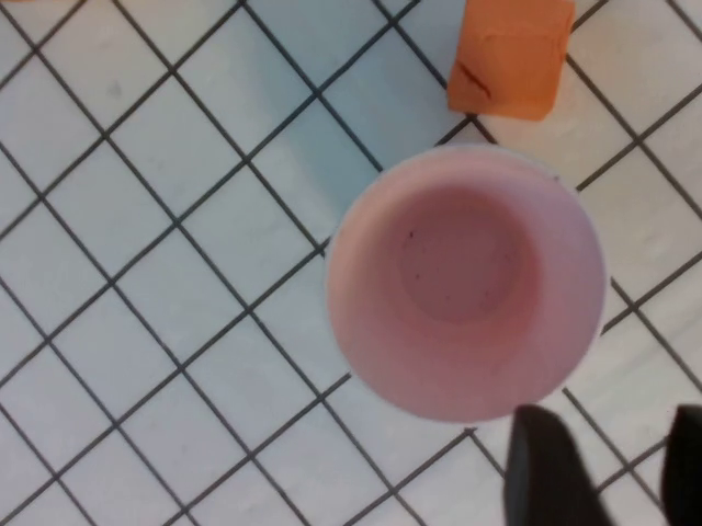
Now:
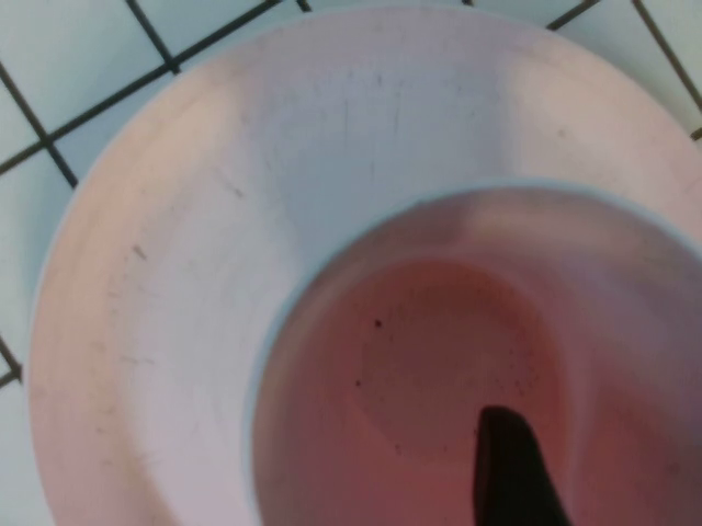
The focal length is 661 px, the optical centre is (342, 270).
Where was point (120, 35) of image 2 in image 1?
out of view
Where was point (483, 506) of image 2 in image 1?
on the gripper
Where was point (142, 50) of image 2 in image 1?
out of view
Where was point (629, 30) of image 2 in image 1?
out of view
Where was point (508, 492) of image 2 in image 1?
on the gripper
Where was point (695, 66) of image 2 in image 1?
out of view
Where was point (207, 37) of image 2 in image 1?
out of view
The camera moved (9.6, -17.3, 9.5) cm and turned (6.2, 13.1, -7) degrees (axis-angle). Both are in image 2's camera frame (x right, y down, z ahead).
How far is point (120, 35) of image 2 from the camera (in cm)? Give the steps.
Same point in image 1: out of view, so can't triangulate
Estimated depth ≈ 21.1 cm
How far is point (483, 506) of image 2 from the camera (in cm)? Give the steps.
Same point in image 1: it moves with the camera, so can't triangulate
Estimated depth ≈ 8.0 cm
